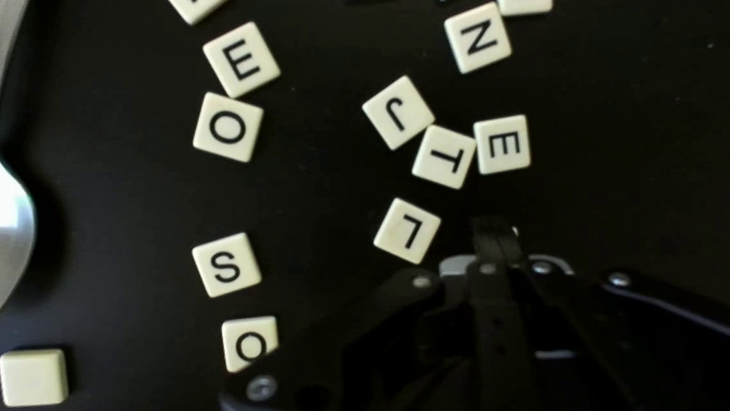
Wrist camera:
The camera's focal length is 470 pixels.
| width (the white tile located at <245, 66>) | 0.7 in |
